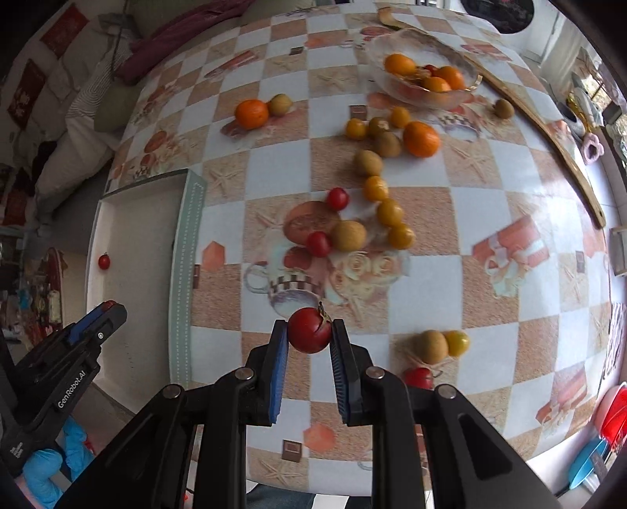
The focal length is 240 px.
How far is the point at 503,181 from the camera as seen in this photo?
0.173 m

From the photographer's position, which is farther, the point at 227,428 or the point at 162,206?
the point at 162,206

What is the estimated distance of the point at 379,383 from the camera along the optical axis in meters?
0.068

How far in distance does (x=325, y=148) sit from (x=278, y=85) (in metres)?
0.134

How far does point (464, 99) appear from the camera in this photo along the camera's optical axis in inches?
6.32

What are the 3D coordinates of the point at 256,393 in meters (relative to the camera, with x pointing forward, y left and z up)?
(0.070, 0.017, -0.041)

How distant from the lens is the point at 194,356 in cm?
22.6

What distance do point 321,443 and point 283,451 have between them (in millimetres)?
41

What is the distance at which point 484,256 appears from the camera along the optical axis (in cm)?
17.3

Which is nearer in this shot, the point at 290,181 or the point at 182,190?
the point at 290,181

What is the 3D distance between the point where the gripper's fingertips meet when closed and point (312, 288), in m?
0.079

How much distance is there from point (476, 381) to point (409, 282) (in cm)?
11.6

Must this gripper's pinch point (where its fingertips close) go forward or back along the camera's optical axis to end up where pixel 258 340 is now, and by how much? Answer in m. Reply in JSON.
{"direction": "forward", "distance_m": 0.082}

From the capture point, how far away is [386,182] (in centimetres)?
20.2

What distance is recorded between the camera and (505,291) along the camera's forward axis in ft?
0.537

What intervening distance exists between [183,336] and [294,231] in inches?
6.10

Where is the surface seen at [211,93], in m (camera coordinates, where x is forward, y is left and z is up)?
(0.276, 0.146, 0.265)

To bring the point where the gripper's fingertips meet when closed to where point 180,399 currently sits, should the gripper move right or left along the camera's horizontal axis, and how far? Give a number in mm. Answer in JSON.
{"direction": "left", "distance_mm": 41}

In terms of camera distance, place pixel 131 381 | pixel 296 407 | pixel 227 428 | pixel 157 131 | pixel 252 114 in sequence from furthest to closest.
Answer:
pixel 157 131, pixel 131 381, pixel 252 114, pixel 296 407, pixel 227 428

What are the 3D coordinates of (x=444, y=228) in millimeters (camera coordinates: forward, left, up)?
(185, -119, 34)

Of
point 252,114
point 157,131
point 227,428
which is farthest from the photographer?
point 157,131

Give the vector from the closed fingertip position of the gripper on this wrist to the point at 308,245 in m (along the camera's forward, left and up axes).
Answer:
(0.067, 0.000, 0.054)

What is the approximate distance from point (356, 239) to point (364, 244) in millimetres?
21

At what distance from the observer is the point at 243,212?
0.231 m

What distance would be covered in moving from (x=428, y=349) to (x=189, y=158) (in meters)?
0.334

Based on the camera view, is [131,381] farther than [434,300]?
Yes

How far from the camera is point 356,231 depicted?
0.182 m
